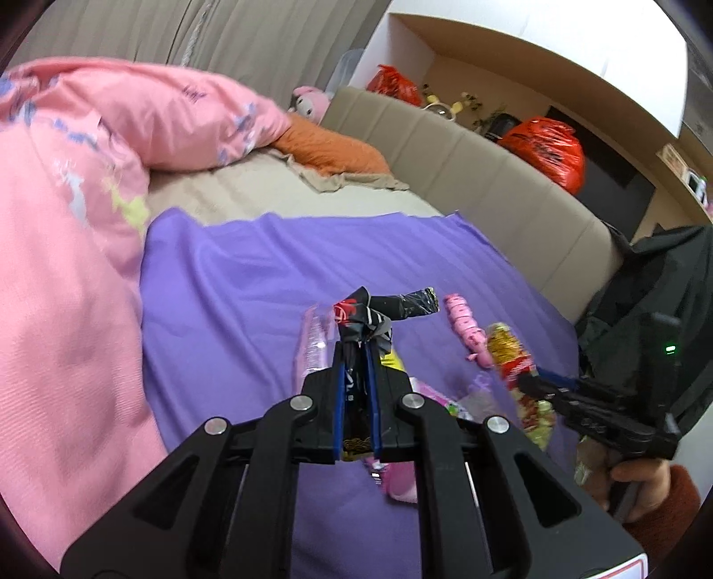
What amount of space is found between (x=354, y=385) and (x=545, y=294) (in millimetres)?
889

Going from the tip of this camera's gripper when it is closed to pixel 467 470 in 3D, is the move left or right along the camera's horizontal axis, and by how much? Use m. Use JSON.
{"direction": "right", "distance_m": 0.027}

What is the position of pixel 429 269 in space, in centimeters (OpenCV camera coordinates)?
(14.3, -2.8, 49.8)

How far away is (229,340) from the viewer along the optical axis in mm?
216

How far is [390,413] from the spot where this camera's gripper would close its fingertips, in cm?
5.8

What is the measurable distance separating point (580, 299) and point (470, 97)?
1.26 metres

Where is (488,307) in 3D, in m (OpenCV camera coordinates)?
(0.252, 0.044, 0.467)

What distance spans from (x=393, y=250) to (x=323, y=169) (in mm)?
326

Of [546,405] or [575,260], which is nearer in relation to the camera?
[546,405]

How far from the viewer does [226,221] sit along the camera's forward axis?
36.4 centimetres

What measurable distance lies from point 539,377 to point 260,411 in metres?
0.24

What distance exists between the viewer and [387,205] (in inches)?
28.38

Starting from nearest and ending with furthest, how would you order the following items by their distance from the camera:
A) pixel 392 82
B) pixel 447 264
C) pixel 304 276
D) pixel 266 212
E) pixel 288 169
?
pixel 304 276, pixel 266 212, pixel 447 264, pixel 288 169, pixel 392 82

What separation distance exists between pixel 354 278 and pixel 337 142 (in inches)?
22.63

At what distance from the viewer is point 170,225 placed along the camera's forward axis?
0.27 m

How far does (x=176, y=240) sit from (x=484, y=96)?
169.1 centimetres

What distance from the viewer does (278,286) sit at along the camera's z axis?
0.30 m

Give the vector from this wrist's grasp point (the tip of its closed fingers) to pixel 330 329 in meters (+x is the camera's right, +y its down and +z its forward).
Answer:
(-0.021, 0.007, 0.120)

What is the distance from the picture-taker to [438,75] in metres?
1.32

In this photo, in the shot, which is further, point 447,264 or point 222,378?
point 447,264

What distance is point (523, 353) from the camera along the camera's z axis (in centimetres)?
21.9

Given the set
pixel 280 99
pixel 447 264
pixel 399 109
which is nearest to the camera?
pixel 447 264

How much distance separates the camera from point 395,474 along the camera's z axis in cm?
16.9

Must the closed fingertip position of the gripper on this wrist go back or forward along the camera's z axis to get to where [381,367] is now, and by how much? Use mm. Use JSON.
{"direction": "back", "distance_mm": 35}

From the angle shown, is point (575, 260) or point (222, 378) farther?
point (575, 260)

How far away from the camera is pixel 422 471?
0.178ft

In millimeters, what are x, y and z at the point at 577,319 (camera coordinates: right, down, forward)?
(722, 112, 657)
